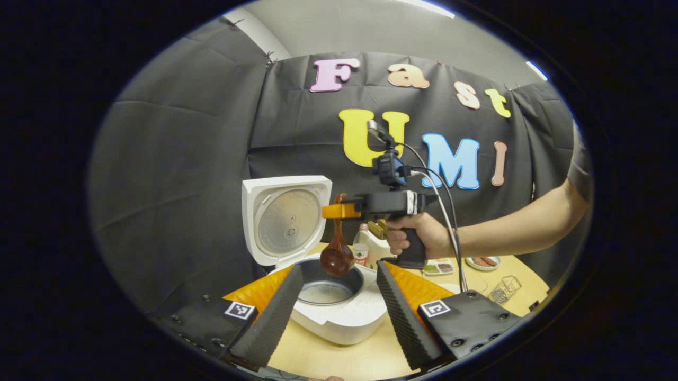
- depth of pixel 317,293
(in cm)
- Approximately 44.9 cm.
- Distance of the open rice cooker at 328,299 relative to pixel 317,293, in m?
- Approximately 0.046 m.
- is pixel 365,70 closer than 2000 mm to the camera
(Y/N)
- Y.
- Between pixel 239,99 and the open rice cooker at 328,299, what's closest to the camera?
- The open rice cooker at 328,299.
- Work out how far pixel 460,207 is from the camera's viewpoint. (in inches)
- Approximately 31.0 in.
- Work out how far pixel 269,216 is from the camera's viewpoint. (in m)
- Approximately 0.347 m.
